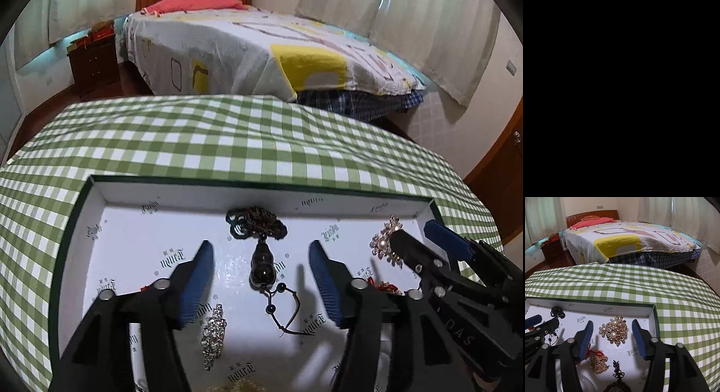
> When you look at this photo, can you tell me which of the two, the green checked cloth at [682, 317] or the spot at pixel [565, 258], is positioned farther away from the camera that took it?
The spot at pixel [565, 258]
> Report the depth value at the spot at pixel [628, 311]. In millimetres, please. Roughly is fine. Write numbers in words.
One hundred fifty-three millimetres
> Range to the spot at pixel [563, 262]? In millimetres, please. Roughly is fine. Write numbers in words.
One thousand four hundred forty-five millimetres
